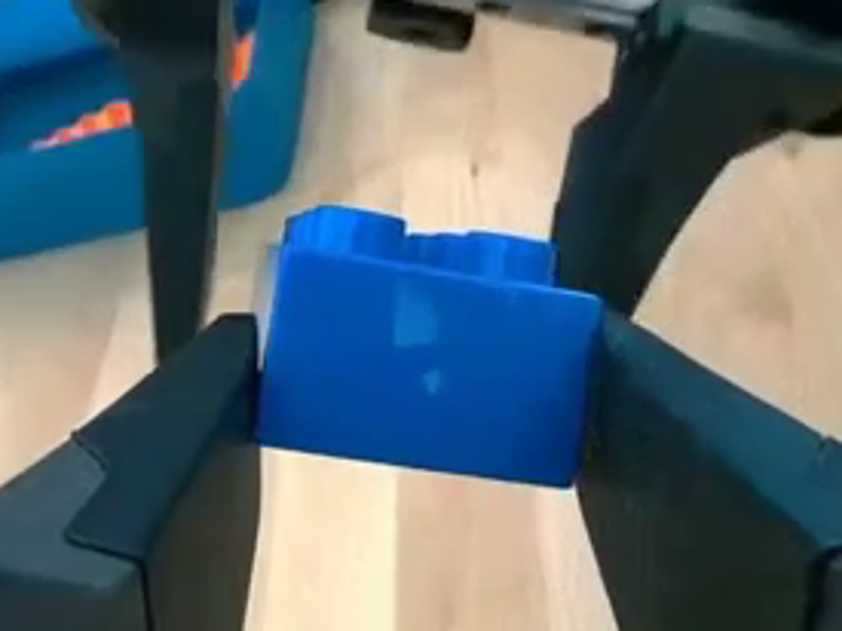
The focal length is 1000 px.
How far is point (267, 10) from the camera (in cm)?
49.7
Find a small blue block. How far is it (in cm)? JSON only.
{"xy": [427, 353], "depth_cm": 9.8}
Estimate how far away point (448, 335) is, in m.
0.099
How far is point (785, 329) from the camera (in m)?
0.331
